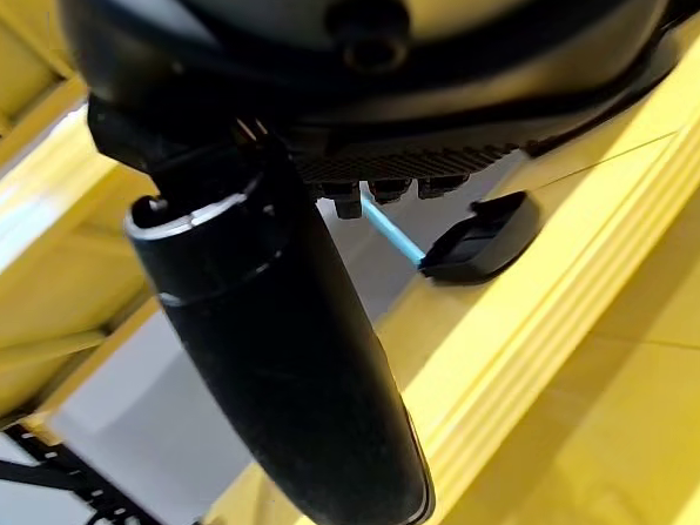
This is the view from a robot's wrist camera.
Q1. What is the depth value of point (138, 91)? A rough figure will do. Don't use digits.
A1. Six centimetres

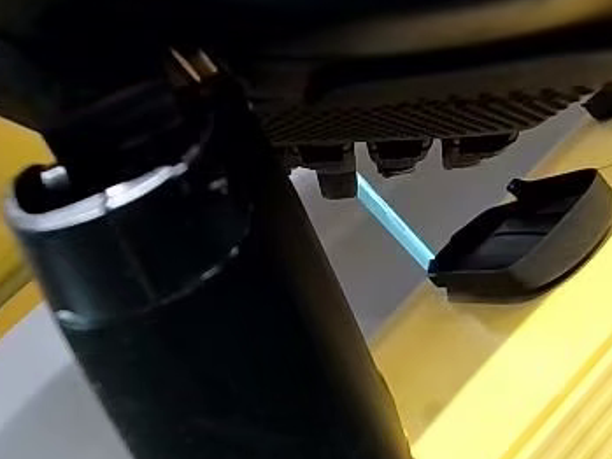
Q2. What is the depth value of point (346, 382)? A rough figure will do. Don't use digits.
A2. Seven centimetres

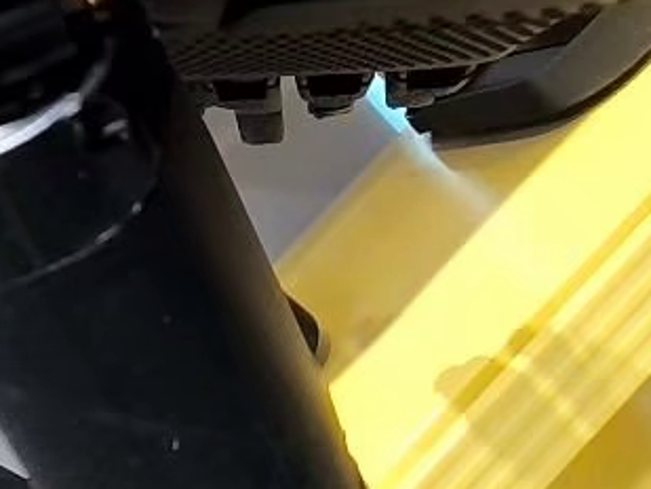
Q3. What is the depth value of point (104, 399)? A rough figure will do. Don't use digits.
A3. Six centimetres

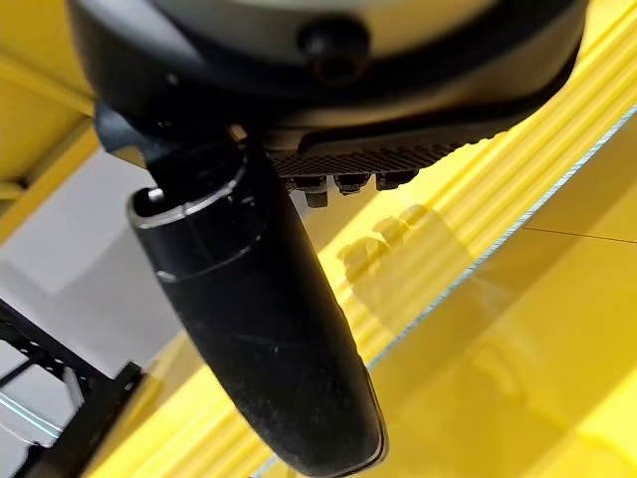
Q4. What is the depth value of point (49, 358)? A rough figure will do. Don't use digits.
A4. Fifty-nine centimetres

